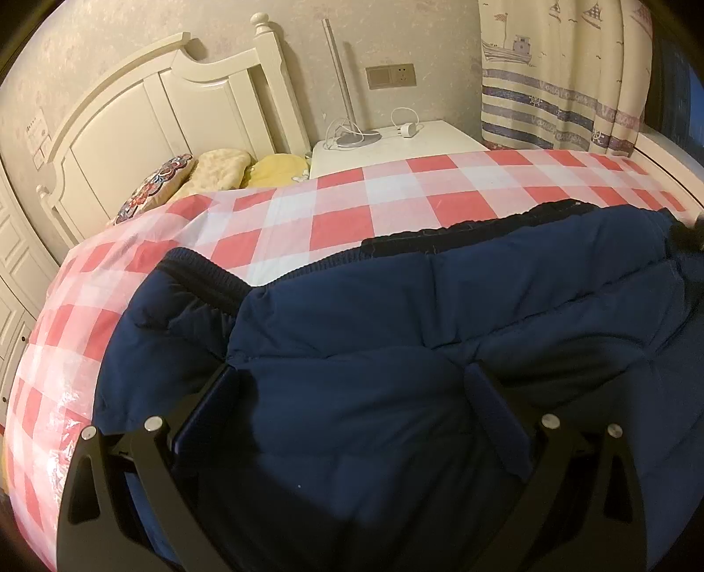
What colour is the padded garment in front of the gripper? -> The padded garment is navy blue.
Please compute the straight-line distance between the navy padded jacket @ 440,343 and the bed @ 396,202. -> ~0.175 metres
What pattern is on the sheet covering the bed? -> Red, pink and white checks
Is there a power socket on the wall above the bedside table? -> Yes, there is a power socket on the wall.
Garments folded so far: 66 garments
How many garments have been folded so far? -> So far, 66 garments have been folded.
